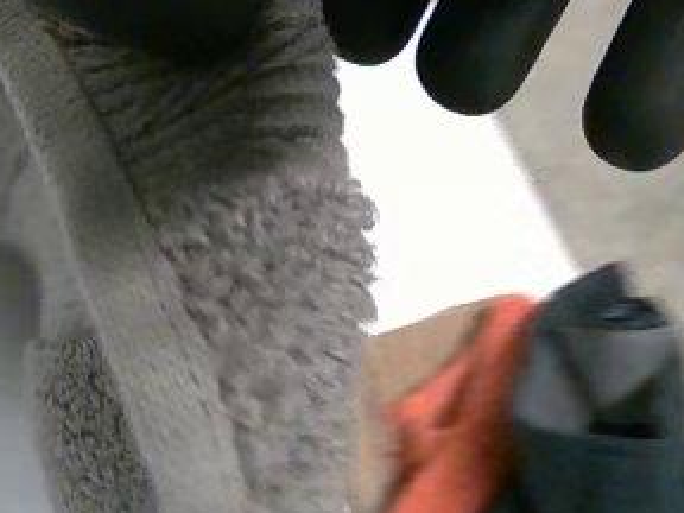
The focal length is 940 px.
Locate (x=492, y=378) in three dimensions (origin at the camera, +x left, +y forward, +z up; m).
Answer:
(-0.071, 0.447, -0.056)

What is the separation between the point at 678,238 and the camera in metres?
0.739

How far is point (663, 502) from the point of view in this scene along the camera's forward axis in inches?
12.35

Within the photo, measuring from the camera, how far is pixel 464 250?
647 millimetres

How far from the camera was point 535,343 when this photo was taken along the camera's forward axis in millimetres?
430

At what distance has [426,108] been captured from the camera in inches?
26.95

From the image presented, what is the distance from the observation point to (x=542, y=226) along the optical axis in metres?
0.770

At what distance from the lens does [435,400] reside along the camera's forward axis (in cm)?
44.3

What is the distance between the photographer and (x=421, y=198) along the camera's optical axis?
626mm

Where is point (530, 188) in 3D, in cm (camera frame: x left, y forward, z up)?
(-15.8, 78.1, 5.7)

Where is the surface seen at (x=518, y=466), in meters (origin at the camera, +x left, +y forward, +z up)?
(-0.065, 0.355, -0.076)

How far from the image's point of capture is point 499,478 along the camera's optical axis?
1.297 feet
